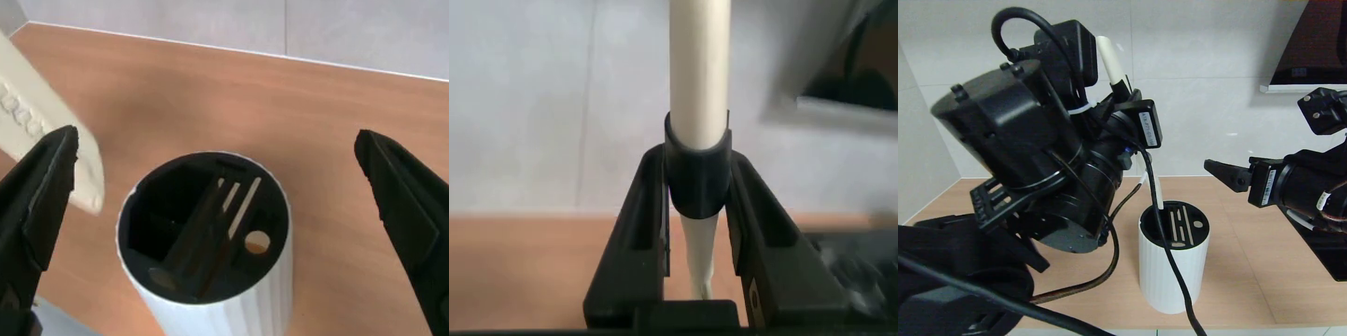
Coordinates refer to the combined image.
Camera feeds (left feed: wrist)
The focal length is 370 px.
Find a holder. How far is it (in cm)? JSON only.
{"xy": [210, 295], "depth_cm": 27.5}
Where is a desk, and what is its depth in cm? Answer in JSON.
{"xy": [340, 93], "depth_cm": 67.3}
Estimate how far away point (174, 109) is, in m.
0.76
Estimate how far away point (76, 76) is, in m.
0.90
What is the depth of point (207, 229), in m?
0.31
